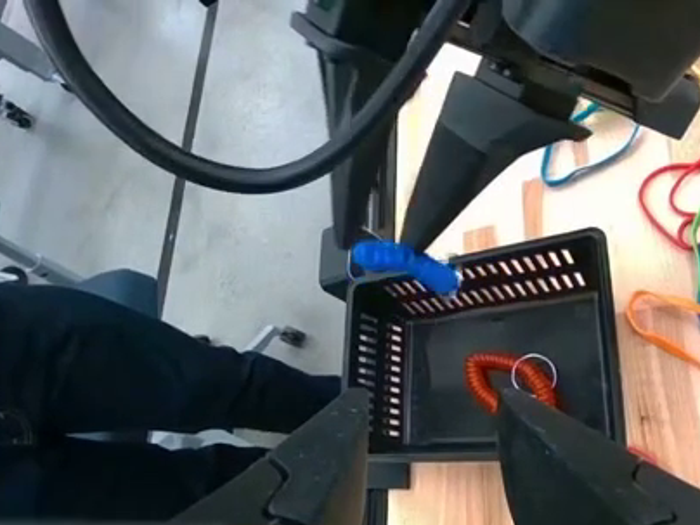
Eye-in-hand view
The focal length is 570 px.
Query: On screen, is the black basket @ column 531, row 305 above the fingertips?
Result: yes
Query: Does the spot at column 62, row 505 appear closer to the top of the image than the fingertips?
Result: no
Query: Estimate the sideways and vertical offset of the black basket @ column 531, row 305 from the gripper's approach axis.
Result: 3.2in to the right, 2.3in down
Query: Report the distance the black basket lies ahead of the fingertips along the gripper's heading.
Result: 8.9in
